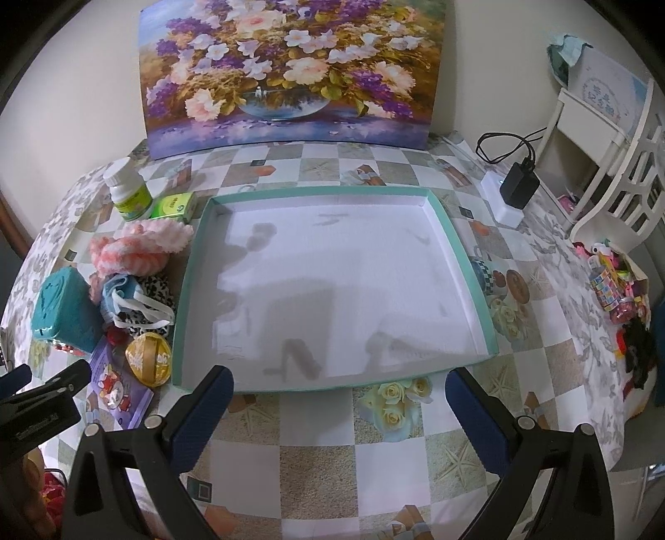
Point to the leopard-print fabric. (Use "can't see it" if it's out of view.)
(160, 287)
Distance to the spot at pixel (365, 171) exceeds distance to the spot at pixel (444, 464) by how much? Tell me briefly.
My estimate is 7.5 inches.
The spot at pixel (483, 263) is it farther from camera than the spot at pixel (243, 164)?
No
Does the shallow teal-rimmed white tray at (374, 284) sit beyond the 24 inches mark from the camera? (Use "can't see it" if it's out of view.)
No
